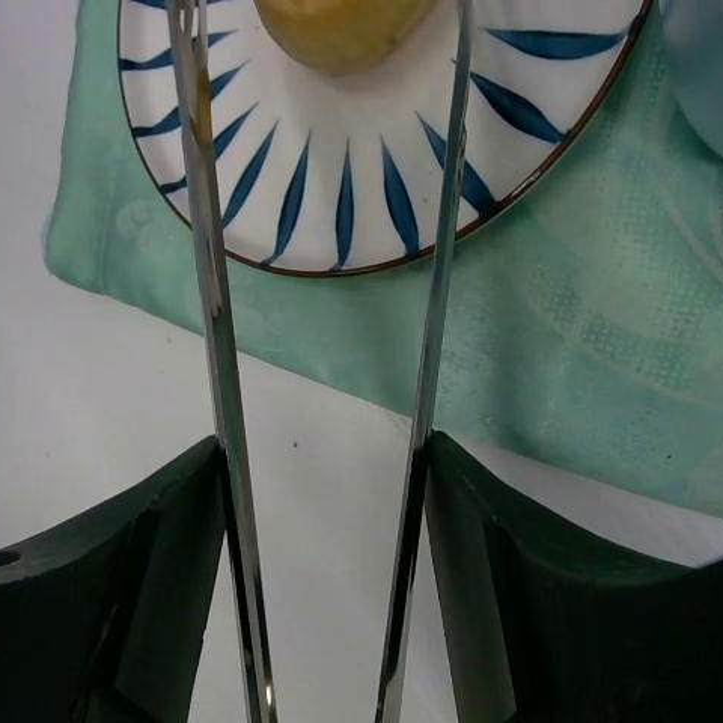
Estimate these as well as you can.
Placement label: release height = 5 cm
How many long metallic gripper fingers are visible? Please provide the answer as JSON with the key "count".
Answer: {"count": 2}
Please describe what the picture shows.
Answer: A gripper is positioned above a white plate with blue markings and a brown rim, which holds a rounded yellowish-brown object and rests on a green cloth over a white surface.
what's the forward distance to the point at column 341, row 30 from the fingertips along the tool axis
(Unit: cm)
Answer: 11.0 cm
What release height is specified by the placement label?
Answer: The specified release height is 5 cm.
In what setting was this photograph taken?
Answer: A white surface partly covered by a green cloth
